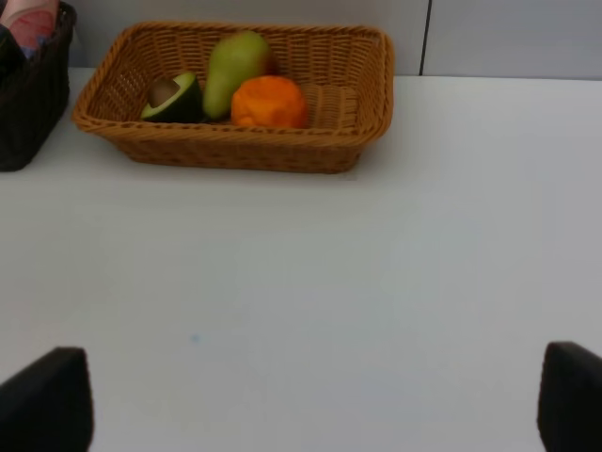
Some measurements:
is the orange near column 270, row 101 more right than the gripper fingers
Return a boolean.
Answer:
false
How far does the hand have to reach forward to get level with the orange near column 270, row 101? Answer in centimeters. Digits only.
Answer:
44
